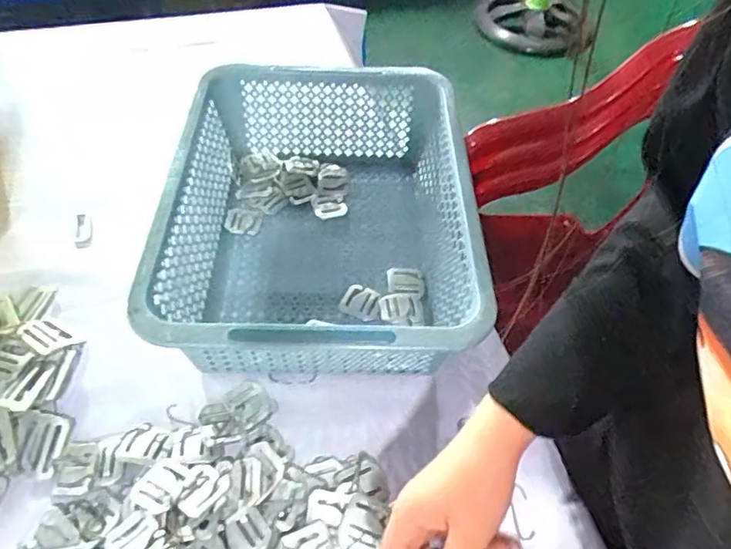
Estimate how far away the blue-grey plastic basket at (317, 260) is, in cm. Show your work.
Edges: (129, 295), (495, 295)
Physical span: about 38.2 cm
Span in pixels = 495 - 129 = 366 px
Focal length: about 560 px
Distance = focal length * physical span / span in pixels = 560 * 38.2 / 366 = 58.4 cm
